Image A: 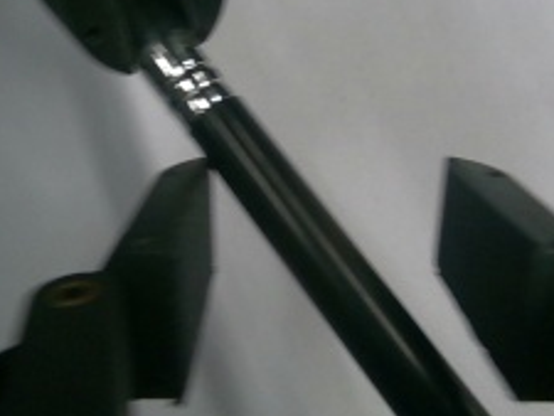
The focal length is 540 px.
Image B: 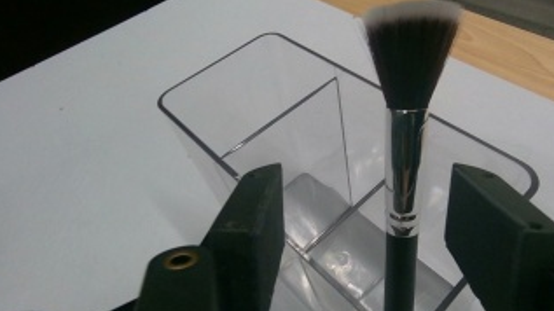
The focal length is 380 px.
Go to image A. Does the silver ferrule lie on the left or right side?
left
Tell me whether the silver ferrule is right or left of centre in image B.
right
